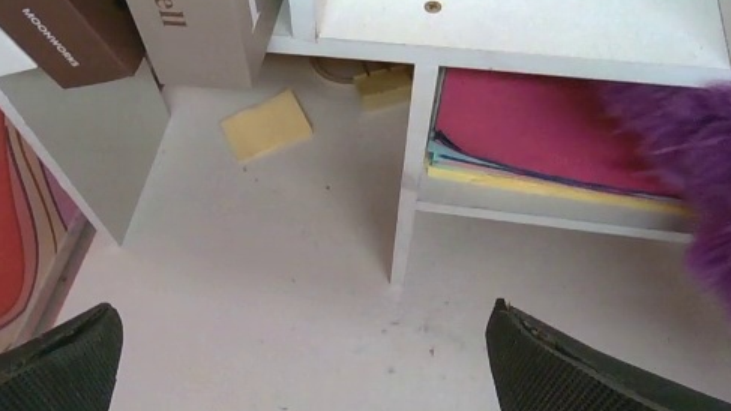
right or left: which way should the yellow note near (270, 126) be moved, in this photo, to come into line with the gripper? Right
Does moving the gripper forward 20 centimetres result in the fingertips passing the yellow note? Write 1 for yes and 0 for no. 0
